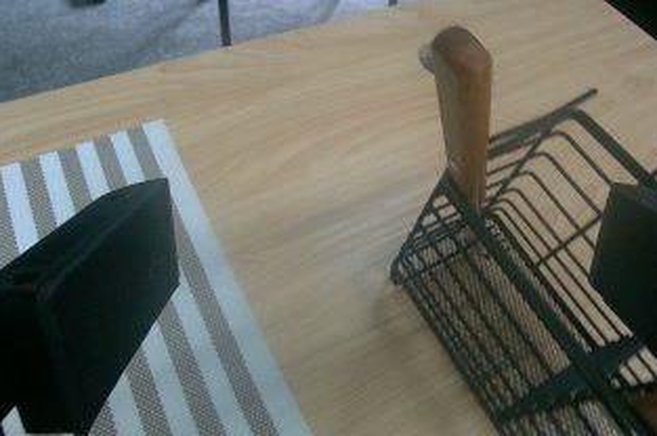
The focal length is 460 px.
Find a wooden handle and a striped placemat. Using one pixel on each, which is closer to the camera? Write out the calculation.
Wooden handle: at (460, 57), depth ≈ 11.1 cm
Striped placemat: at (202, 386), depth ≈ 23.9 cm
Comparison: 11.1 < 23.9
Answer: wooden handle
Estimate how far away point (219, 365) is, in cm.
24.6
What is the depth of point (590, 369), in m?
0.14
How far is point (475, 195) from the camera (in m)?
0.17
